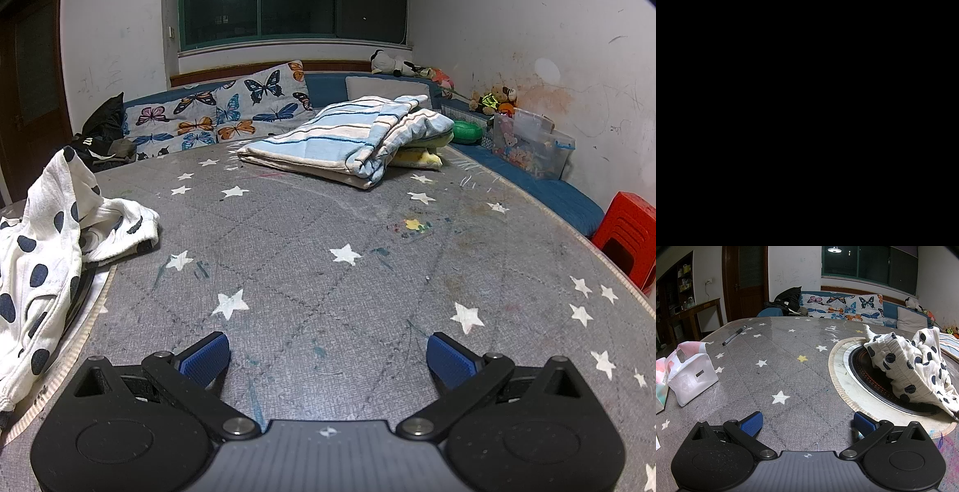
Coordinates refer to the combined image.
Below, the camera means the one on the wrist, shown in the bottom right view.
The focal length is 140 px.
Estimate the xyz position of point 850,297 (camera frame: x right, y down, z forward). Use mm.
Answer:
(559, -1090, 1596)

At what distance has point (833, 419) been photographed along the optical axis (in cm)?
15.9

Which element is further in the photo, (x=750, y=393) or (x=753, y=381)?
(x=753, y=381)

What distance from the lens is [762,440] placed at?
0.444ft

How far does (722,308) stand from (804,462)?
2.79 metres

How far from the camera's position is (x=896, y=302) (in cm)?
181.8

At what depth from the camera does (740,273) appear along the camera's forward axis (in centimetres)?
167.5

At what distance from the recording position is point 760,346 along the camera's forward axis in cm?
30.9

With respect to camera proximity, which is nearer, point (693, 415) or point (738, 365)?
point (693, 415)

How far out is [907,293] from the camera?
199.0cm

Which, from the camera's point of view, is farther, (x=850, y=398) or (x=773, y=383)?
(x=773, y=383)

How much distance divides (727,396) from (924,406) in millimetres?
308

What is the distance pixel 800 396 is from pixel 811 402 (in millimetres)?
18

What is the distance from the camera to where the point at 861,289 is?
2.04 m

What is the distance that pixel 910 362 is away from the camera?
0.643 feet

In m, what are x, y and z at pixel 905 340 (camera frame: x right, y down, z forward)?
(0.180, -0.072, 0.212)

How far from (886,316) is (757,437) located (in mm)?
2175
